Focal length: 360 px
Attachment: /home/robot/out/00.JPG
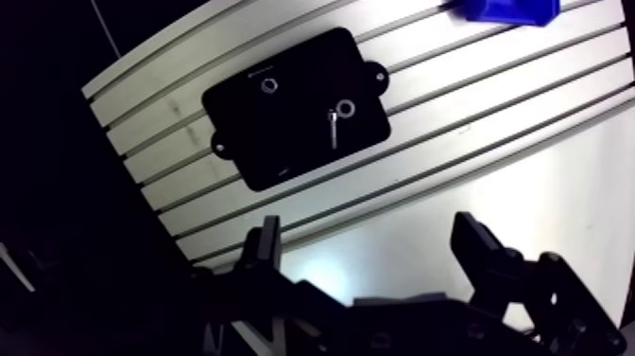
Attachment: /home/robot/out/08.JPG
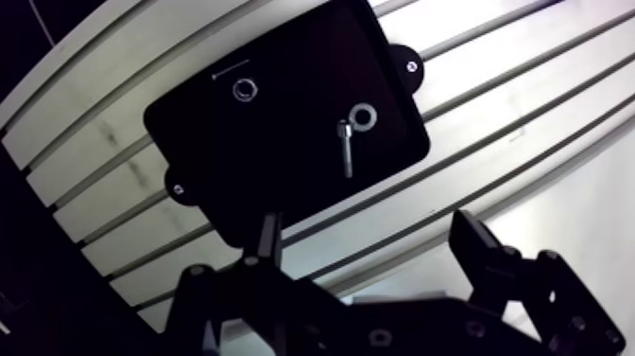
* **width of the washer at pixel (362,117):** 2.3cm
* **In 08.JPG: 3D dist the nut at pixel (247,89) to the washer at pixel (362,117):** 9.5cm
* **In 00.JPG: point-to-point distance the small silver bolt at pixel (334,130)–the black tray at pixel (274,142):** 7.6cm
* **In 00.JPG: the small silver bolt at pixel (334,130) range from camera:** 44.4cm
